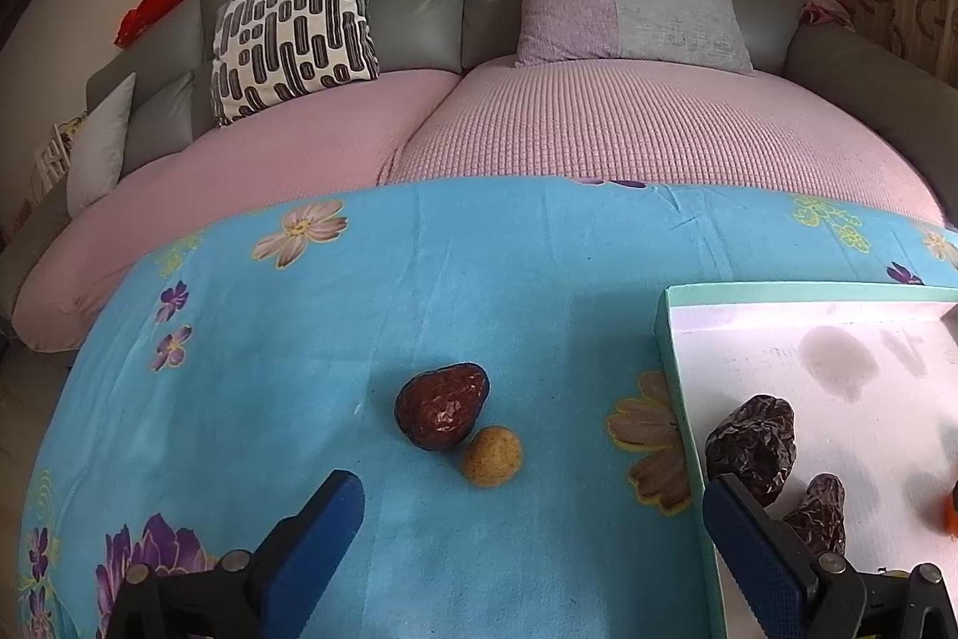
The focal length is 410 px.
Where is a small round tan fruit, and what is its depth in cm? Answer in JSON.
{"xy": [491, 462], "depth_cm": 15.1}
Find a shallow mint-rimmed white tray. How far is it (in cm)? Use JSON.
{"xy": [868, 385], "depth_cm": 16.8}
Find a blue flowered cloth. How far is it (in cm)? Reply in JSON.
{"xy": [247, 363], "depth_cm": 20.3}
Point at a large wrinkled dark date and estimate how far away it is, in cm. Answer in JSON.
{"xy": [816, 520], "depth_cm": 10.9}
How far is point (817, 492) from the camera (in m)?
0.121
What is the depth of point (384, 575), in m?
0.137
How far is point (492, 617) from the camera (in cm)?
12.7
